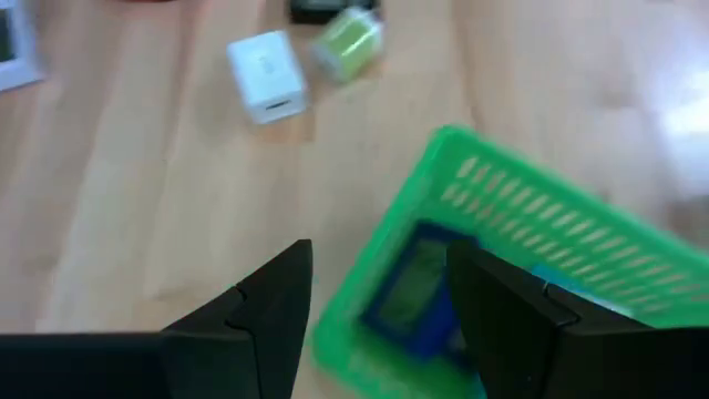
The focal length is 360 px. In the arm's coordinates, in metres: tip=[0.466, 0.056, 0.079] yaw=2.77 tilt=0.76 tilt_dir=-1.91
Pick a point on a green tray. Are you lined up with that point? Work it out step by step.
Green tray: at (476, 190)
Where the gripper would land, going straight down: (379, 292)
Error right in the picture ≈ 0.048 m
Error up in the picture ≈ 0.047 m
Picture right, in the arm's axes = (cos(yaw), sin(yaw)) = (cos(2.77), sin(2.77)) = (-0.932, 0.363)
Picture up, in the arm's axes = (-sin(yaw), cos(yaw)) = (-0.363, -0.932)
Move = error right × picture right + error up × picture up = 0.048 × (-0.932, 0.363) + 0.047 × (-0.363, -0.932) = (-0.062, -0.026) m
Target = tip + move = (0.466, 0.056) + (-0.062, -0.026) = (0.404, 0.030) m
Length of the move = √((-0.062)² + (-0.026)²) = 0.067 m
Lined up (within 0.02 m)? 0.067 ≥ 0.02, so no
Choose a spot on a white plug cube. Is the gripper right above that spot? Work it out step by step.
White plug cube: at (267, 71)
Where the gripper would land, going straight down: (379, 292)
Error right in the picture ≈ -0.063 m
Error up in the picture ≈ 0.123 m
Picture right, in the arm's axes = (cos(yaw), sin(yaw)) = (cos(2.77), sin(2.77)) = (-0.932, 0.363)
Picture up, in the arm's axes = (-sin(yaw), cos(yaw)) = (-0.363, -0.932)
Move = error right × picture right + error up × picture up = -0.063 × (-0.932, 0.363) + 0.123 × (-0.363, -0.932) = (0.014, -0.138) m
Target = tip + move = (0.466, 0.056) + (0.014, -0.138) = (0.480, -0.082) m
Length of the move = √(0.014² + (-0.138)²) = 0.139 m
Lined up (within 0.02 m)? 0.139 ≥ 0.02, so no
